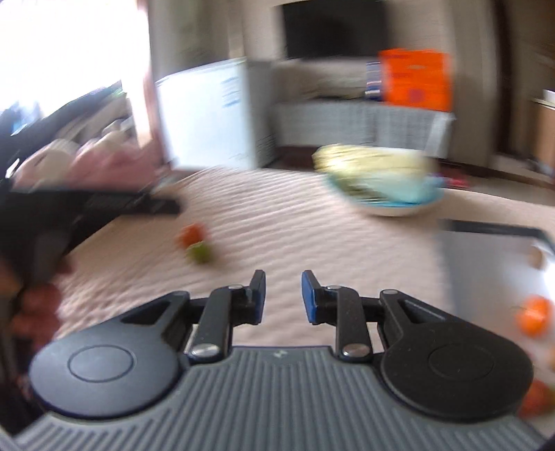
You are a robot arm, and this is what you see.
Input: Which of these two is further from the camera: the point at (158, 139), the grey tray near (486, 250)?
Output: The point at (158, 139)
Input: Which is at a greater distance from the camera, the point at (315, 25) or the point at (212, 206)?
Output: The point at (315, 25)
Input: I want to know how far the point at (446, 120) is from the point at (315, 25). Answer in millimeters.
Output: 1261 millimeters
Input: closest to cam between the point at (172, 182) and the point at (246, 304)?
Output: The point at (246, 304)
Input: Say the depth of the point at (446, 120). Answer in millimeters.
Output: 1284 millimeters
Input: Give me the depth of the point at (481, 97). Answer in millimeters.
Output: 1380 millimeters
